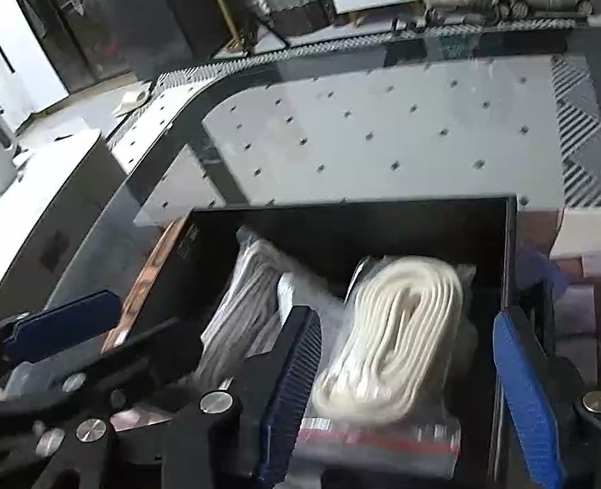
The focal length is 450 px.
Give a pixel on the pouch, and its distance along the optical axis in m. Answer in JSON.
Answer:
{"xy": [242, 309], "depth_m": 0.214}

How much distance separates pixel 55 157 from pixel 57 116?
7.127 ft

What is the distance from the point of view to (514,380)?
0.091 metres

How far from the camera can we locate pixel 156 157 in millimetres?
520

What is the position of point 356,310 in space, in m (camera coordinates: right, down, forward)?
(0.025, 0.031, 0.203)

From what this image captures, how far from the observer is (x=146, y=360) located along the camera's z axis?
13.8 centimetres

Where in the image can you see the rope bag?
[394,345]

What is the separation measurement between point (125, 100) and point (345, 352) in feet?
6.952

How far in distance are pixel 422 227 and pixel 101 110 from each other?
8.110 feet

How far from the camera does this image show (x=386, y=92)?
43.0cm

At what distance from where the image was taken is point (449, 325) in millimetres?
180

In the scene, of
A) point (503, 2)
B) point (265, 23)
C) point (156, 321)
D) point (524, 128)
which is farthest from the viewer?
point (265, 23)

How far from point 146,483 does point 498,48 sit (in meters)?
0.478

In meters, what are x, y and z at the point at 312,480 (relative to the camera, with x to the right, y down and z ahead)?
(0.000, 0.104, 0.178)

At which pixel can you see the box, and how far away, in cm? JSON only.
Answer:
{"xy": [351, 215], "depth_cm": 20.6}

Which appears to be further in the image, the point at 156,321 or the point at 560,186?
the point at 560,186

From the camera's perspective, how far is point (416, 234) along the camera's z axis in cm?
20.1

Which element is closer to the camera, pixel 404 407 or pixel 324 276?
pixel 404 407

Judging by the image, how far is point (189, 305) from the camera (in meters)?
0.237

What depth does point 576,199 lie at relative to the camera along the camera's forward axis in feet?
0.826
